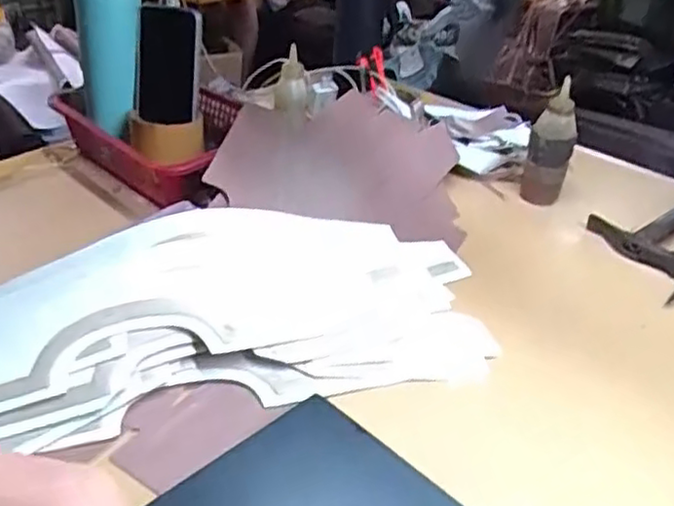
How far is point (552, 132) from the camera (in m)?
0.794
